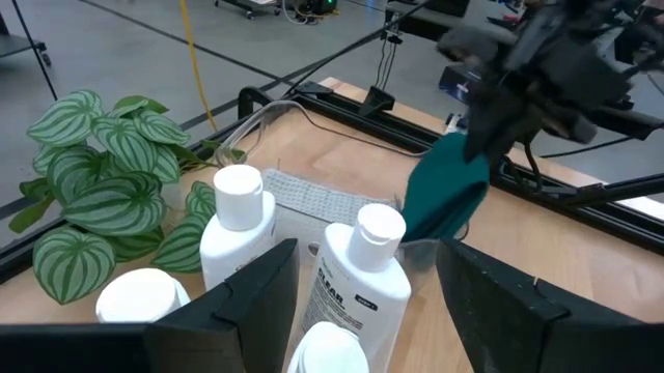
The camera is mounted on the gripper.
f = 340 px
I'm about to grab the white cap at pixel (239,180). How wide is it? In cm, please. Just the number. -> 2.4
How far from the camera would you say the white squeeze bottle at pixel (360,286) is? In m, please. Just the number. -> 0.187
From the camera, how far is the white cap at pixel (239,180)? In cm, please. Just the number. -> 18.4
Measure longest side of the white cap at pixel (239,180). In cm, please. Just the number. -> 3.7
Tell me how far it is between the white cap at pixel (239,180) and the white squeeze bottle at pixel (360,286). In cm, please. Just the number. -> 8.9
